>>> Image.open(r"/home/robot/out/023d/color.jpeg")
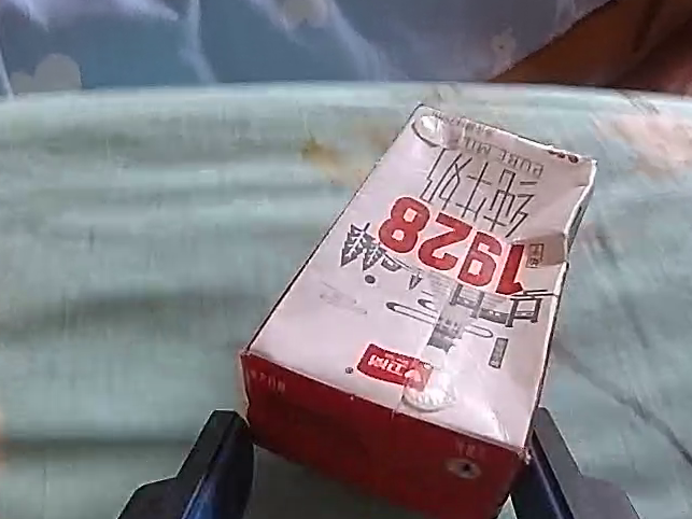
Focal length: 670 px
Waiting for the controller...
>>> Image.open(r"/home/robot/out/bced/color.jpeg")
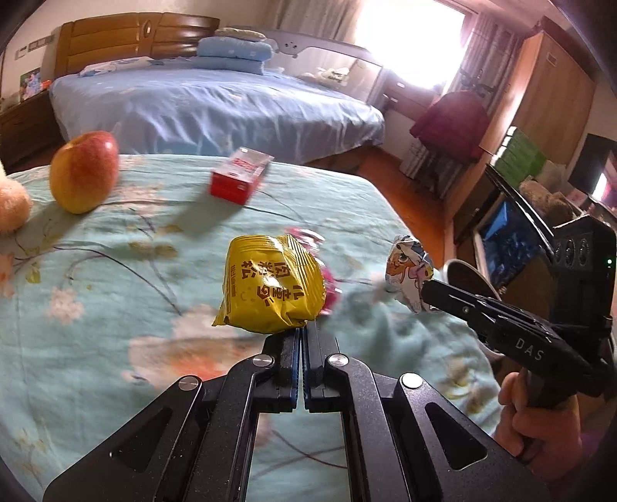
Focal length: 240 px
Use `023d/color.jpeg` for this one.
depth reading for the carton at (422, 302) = 11.7 cm.
